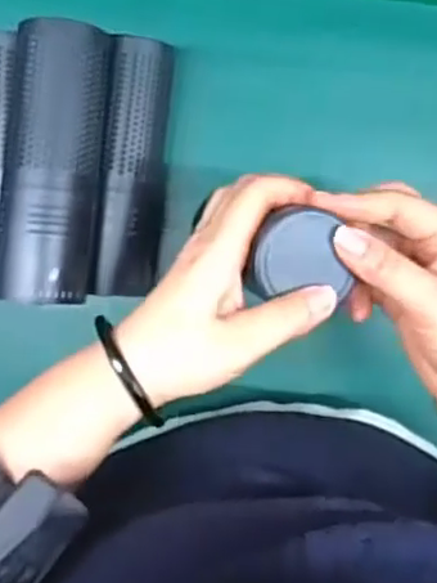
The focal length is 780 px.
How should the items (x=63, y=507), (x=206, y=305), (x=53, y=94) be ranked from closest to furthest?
(x=63, y=507) < (x=206, y=305) < (x=53, y=94)

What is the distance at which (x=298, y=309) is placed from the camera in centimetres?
37.5

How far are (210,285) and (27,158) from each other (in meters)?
0.14

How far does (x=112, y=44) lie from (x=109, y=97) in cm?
3.3

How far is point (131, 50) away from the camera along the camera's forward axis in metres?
0.48

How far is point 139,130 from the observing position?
0.49m

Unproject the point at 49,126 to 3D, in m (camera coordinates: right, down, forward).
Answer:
(-0.097, -0.095, 0.443)

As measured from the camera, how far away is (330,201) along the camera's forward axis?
15.34 inches

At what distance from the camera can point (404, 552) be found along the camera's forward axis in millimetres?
318

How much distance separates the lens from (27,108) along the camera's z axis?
1.460 feet

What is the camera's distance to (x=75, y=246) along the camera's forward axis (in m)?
0.46

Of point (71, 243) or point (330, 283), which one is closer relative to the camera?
point (330, 283)

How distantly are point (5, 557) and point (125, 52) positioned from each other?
0.977 feet

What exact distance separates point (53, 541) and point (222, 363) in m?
0.11

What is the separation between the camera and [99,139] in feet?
1.53

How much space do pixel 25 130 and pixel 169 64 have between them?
0.11m

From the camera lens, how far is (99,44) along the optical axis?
0.46 m

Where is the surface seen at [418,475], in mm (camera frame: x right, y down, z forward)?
(102, 91, 409)

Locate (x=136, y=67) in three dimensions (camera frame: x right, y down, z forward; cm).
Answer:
(-5.2, -14.3, 48.4)

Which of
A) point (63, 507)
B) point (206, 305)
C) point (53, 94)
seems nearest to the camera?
point (63, 507)

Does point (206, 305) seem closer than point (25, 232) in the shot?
Yes

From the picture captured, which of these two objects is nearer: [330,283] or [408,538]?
[408,538]

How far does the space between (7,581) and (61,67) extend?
10.61 inches
